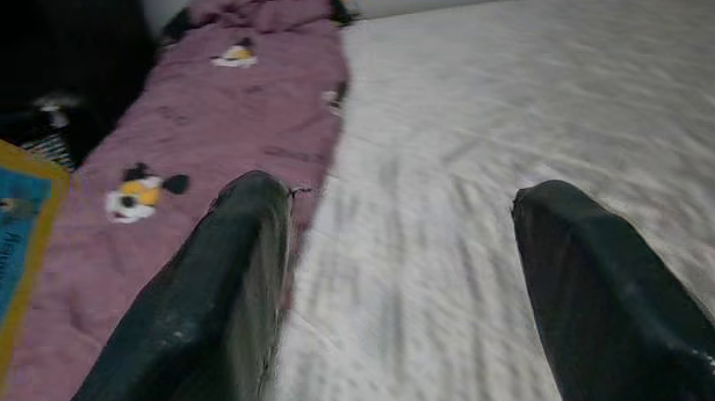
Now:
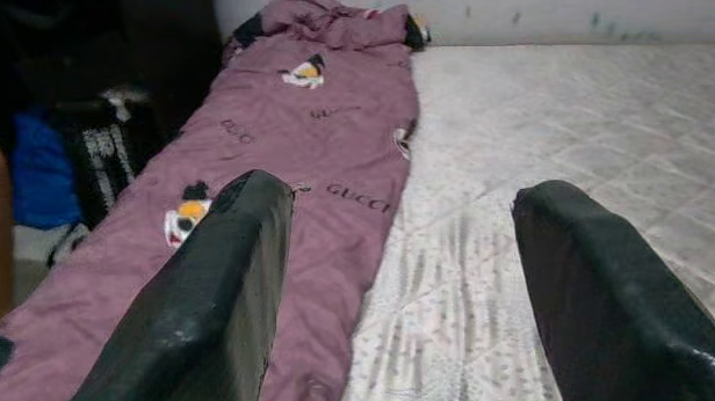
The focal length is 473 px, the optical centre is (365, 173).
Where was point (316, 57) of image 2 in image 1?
[245, 40]
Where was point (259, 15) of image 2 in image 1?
[187, 9]
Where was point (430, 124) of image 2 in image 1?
[360, 85]
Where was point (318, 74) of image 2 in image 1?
[249, 55]
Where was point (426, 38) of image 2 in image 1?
[353, 13]
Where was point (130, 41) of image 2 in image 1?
[55, 44]
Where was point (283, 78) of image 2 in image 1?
[215, 62]
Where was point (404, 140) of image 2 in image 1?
[335, 101]
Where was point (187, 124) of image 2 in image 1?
[124, 116]
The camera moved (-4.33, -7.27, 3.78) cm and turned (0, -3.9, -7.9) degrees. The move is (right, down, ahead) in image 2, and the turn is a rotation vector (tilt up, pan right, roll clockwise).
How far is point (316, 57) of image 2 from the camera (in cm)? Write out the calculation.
Same point in image 1: (245, 40)
Lens distortion: small
Without the rotation = (245, 40) rotated by (0, 3.9, 7.9) degrees = (298, 29)
Parallax in y = 29 - 57 = -28 px
Pixels from centre = 29 - 173 = -144 px
Depth = (focal length * move down - pixels from centre * move ahead) / parallax = (473 * (-7.27) - (-144) * 3.78) / (-28) = (-3438.71 - (-544.32)) / (-28) = -2894.39 / (-28) = 103.4 cm
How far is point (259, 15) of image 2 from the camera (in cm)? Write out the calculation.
Same point in image 1: (187, 9)
Lens distortion: small
Without the rotation = (187, 9) rotated by (0, 3.9, 7.9) degrees = (246, -8)
Parallax in y = -8 - 15 = -23 px
Pixels from centre = -8 - 173 = -181 px
Depth = (focal length * move down - pixels from centre * move ahead) / parallax = (473 * (-7.27) - (-181) * 3.78) / (-23) = (-3438.71 - (-684.18)) / (-23) = -2754.53 / (-23) = 119.8 cm
